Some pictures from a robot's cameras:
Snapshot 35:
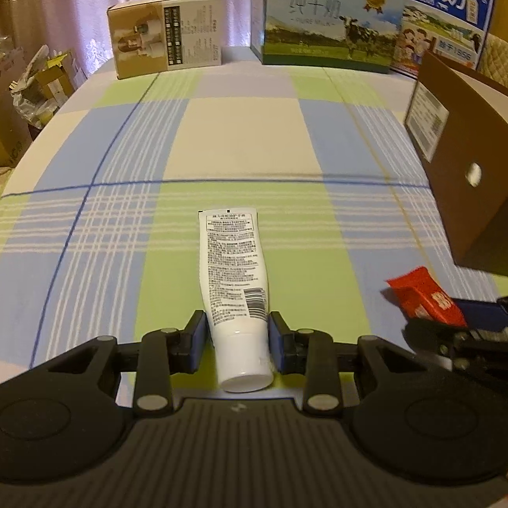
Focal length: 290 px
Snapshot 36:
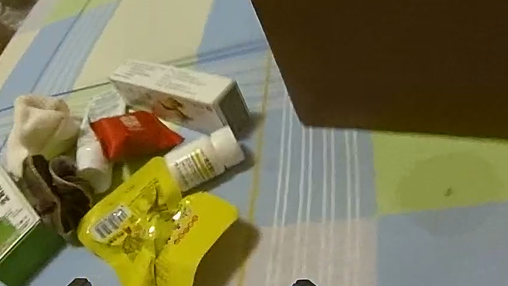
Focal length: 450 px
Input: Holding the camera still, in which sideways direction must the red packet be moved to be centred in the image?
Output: Right
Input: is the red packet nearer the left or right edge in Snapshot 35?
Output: Right
